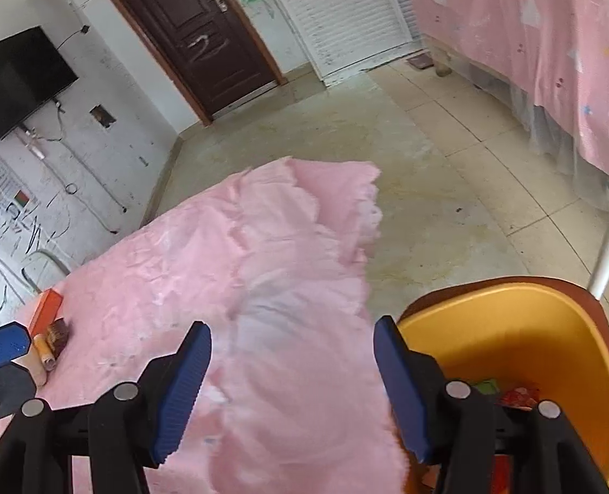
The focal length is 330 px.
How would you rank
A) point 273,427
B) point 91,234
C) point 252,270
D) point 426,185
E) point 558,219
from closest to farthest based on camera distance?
point 273,427 → point 252,270 → point 558,219 → point 426,185 → point 91,234

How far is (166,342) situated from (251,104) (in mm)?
2945

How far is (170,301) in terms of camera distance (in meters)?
0.242

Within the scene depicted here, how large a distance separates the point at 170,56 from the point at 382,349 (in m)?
3.221

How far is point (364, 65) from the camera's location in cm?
221.1

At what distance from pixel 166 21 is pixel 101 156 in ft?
4.835

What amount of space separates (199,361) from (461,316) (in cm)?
24.6

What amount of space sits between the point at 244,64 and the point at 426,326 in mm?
3022

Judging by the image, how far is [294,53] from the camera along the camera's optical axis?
8.668 feet

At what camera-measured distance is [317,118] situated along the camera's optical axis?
2049 millimetres

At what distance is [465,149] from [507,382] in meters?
1.208

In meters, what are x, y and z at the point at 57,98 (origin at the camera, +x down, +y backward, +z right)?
(-0.961, -1.536, -1.574)

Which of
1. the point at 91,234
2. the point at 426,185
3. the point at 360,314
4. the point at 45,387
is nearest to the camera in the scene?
the point at 360,314

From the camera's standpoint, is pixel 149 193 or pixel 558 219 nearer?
pixel 558 219

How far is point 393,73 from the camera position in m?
2.013

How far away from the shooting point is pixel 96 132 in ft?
6.112

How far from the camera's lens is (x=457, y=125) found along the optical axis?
4.620ft

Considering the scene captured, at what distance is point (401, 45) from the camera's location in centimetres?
211.2

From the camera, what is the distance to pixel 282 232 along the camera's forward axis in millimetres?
238

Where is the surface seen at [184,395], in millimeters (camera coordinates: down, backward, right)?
(44, -87, -35)

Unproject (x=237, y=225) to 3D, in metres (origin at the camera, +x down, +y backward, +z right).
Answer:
(-0.017, -0.260, -0.053)

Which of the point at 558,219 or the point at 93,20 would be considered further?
the point at 93,20

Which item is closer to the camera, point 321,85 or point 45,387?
point 45,387
